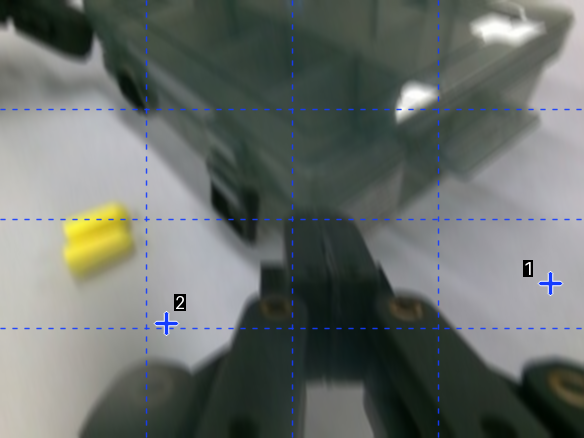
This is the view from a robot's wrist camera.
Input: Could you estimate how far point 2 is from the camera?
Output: ~5.4 inches
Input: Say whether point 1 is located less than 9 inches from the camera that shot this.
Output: yes
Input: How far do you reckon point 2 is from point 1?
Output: ~5.1 inches
